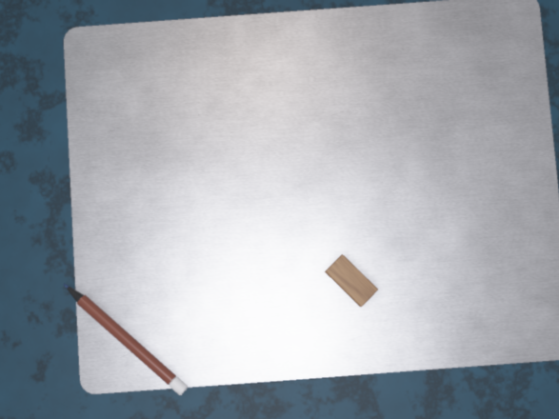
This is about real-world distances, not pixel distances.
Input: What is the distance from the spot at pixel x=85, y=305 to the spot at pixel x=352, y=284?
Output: around 23.6cm
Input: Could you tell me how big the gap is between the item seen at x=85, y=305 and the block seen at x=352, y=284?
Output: around 15.6cm
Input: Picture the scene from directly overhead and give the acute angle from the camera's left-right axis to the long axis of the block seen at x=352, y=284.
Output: around 45°
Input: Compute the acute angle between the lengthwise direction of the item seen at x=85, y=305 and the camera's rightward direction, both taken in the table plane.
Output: around 41°
